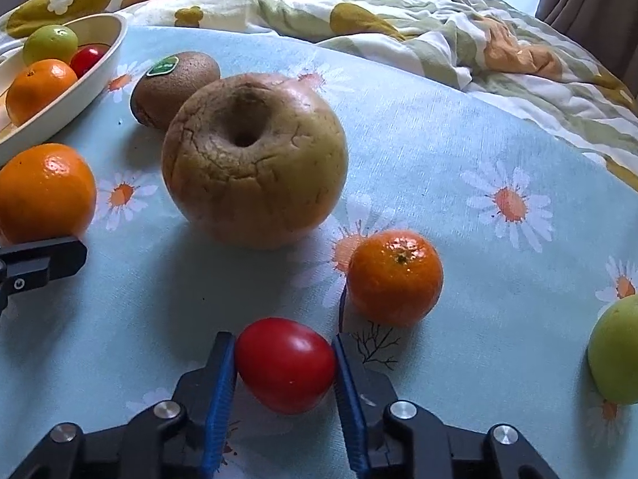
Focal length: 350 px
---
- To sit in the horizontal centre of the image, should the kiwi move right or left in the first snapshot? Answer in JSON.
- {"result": "right"}
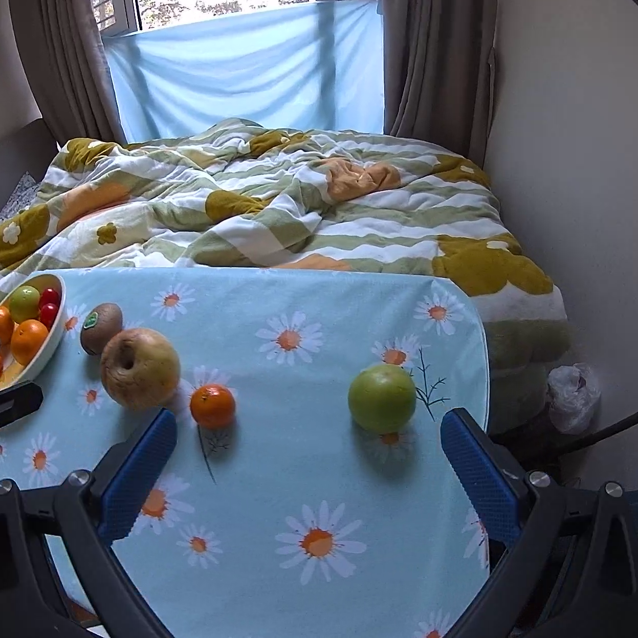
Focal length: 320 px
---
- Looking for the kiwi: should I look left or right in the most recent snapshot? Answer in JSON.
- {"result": "left"}
